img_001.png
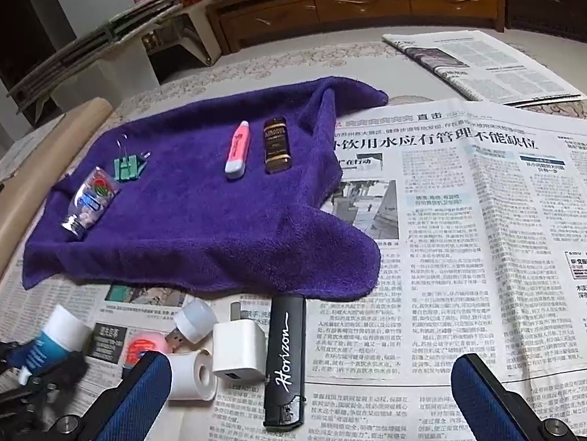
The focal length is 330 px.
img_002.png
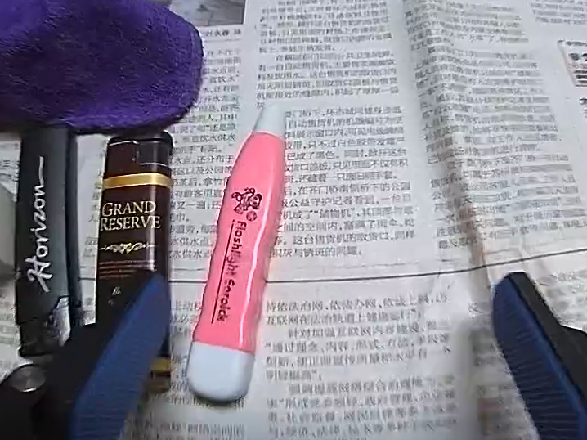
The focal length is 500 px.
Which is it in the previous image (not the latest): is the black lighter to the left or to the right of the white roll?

right

